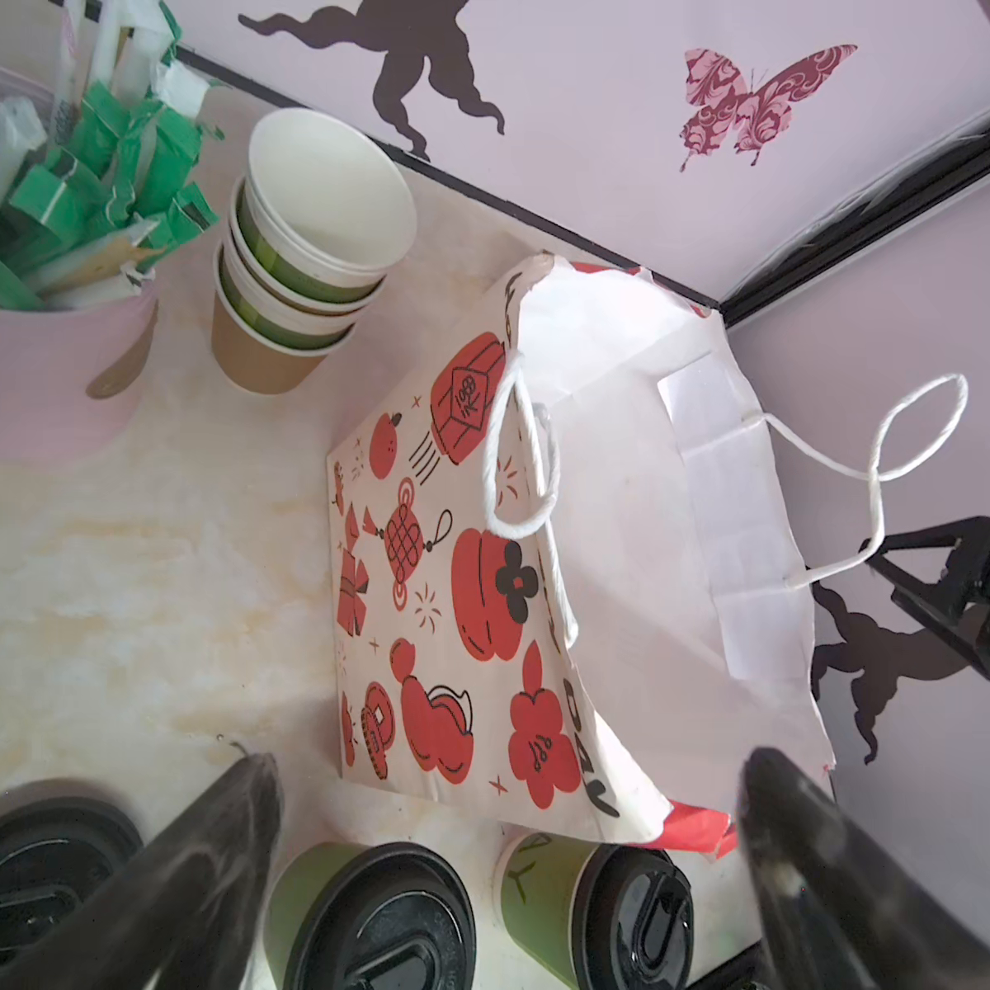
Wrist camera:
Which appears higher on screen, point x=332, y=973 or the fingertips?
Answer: The fingertips
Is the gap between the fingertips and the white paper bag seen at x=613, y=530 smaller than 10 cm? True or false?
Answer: False
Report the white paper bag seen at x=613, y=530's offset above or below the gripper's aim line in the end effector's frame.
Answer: Down 9.8 cm
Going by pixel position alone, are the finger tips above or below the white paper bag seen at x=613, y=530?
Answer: Below
